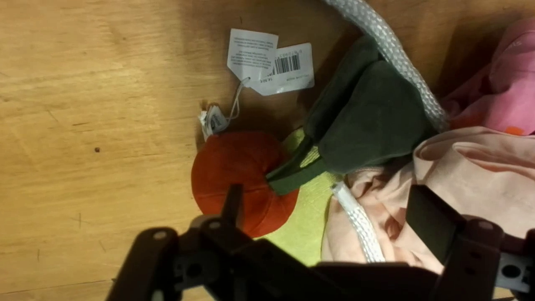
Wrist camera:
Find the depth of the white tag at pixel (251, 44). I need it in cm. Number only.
20.8
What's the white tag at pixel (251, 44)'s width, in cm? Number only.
3.2
